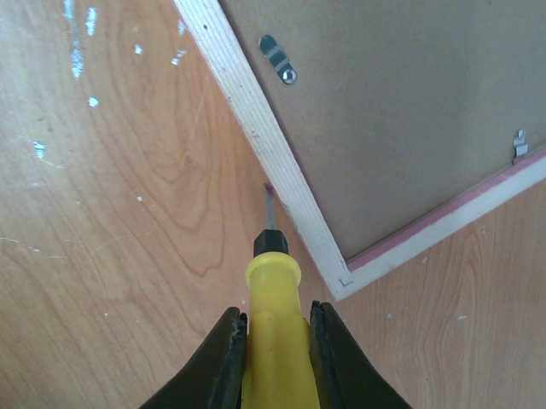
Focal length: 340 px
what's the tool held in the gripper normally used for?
turning screws
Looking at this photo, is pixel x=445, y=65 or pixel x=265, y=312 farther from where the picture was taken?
Pixel x=445, y=65.
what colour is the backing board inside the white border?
the backing board is a greyish brown.
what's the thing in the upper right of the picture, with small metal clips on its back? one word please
frame
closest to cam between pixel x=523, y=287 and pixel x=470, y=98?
Pixel x=470, y=98.
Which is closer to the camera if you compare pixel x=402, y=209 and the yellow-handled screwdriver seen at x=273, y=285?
The yellow-handled screwdriver seen at x=273, y=285.
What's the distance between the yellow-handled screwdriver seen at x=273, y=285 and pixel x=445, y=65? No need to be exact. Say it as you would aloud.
Sixteen centimetres.
